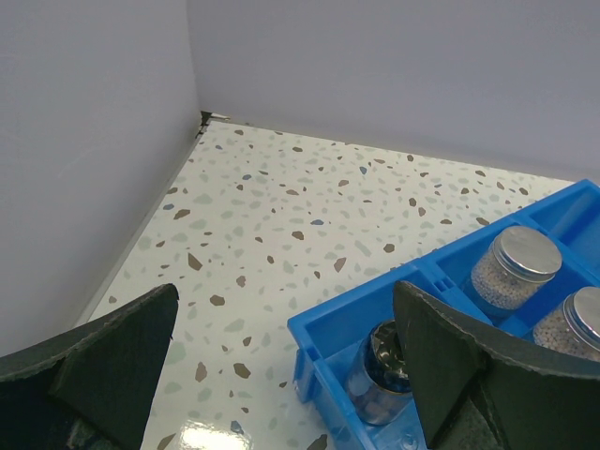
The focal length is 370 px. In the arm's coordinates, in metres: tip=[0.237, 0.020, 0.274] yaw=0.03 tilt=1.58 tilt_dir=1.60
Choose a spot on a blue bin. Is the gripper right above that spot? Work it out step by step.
Blue bin: pixel (328, 332)
Going straight down, the gripper lands at: (273, 442)
Offset right in the image: about 0.047 m
Offset up in the image: about 0.081 m
Image right, in the arm's axes = (cos(yaw), sin(yaw)) = (cos(0.03), sin(0.03)) = (1.000, 0.030)
Image up, in the arm's axes = (-sin(yaw), cos(yaw)) = (-0.030, 1.000)
Move = offset right * image right + offset up * image up = 0.047 * (1.000, 0.030) + 0.081 * (-0.030, 1.000) = (0.045, 0.082) m
Target = tip + move = (0.237, 0.020) + (0.045, 0.082) = (0.282, 0.102) m
Distance to move = sqrt(0.045^2 + 0.082^2) = 0.094 m
Lined up (within 0.02 m)? 0.094 >= 0.02, so no
